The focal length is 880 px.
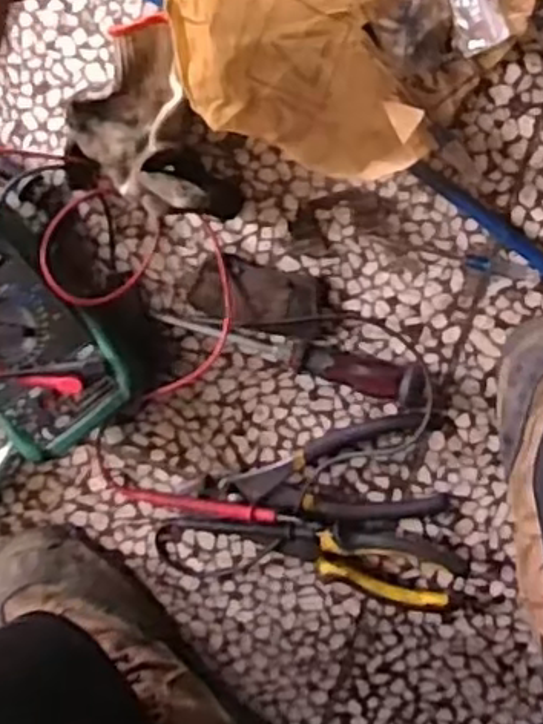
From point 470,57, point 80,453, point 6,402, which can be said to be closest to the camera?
point 470,57

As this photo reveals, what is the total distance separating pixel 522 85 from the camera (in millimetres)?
576

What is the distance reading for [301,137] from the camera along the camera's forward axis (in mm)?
562

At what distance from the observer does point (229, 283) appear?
2.058 ft

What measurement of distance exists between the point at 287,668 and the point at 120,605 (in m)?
0.14

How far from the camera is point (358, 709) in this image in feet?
2.41

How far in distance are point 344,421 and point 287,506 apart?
0.247 ft

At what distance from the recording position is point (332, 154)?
57.2 cm

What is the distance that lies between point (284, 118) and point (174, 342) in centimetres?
18.9

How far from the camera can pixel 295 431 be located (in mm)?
669

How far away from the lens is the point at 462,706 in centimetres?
72.0

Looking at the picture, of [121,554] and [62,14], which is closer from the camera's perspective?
[62,14]

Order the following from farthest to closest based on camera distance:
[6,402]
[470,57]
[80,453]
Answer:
[80,453] → [6,402] → [470,57]

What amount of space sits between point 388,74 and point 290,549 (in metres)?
0.35

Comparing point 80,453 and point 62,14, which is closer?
point 62,14

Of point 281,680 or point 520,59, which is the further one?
point 281,680

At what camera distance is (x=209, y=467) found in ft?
2.25

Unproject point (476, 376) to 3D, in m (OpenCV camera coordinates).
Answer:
(0.149, 0.010, 0.640)

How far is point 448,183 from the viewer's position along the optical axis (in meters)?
0.60

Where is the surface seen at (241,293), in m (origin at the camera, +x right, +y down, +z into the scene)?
(-0.021, -0.049, 0.627)

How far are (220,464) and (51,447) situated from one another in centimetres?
12.5

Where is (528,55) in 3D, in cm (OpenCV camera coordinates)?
(17.6, -20.8, 57.0)

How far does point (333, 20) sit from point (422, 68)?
2.71 inches
